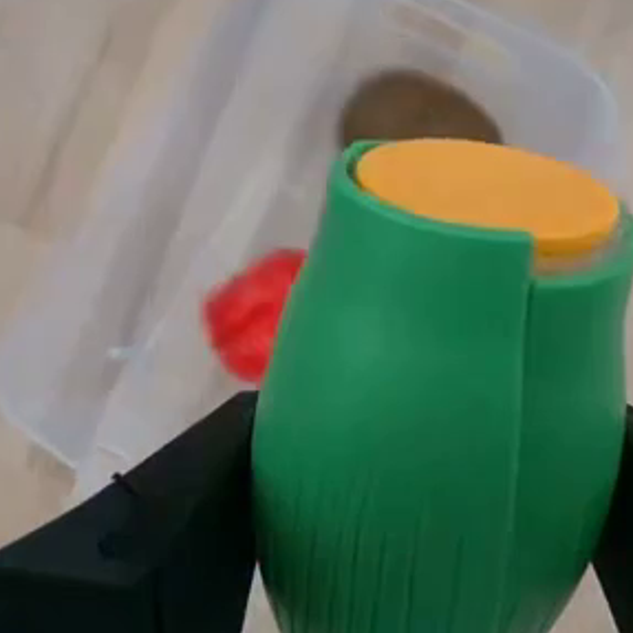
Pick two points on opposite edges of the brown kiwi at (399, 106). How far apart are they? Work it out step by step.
Actual size ≈ 5.1 cm
Edges: (342, 108), (476, 105)
Size in the image = √((476 - 342)² + (108 - 105)²) = 134 px
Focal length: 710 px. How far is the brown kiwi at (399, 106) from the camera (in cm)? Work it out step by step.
Depth = focal length × actual size / size in the image = 710 × 5.1 / 134 = 27.0 cm
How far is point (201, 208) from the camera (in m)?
0.320
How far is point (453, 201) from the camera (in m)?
0.069
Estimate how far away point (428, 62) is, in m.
0.313
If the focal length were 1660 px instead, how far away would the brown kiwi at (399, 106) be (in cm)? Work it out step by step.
Depth = focal length × actual size / size in the image = 1660 × 5.1 / 134 = 63.2 cm
